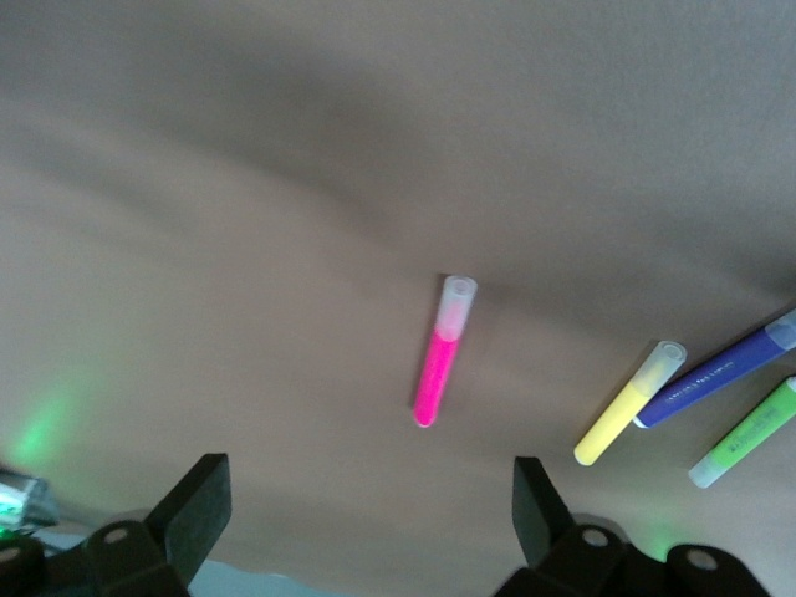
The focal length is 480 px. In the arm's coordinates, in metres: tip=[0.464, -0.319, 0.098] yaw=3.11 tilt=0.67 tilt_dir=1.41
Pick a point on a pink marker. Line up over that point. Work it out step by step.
Pink marker: pixel (460, 289)
Going straight down, the gripper lands at: (400, 277)
Error right in the image ≈ 0.030 m
Error up in the image ≈ -0.002 m
Image right, in the arm's axes = (cos(yaw), sin(yaw)) = (cos(3.11), sin(3.11)) = (-1.000, 0.032)
Image up, in the arm's axes = (-sin(yaw), cos(yaw)) = (-0.032, -1.000)
Move = error right · image right + error up · image up = 0.030 · (-1.000, 0.032) + (-0.002) · (-0.032, -1.000) = (-0.030, 0.003) m
Goal = tip + move = (0.464, -0.319) + (-0.030, 0.003) = (0.434, -0.316) m
Length of the move = √((-0.030)² + 0.003²) = 0.030 m
Lined up before the move (within 0.02 m)? 0.030 ≥ 0.02, so no
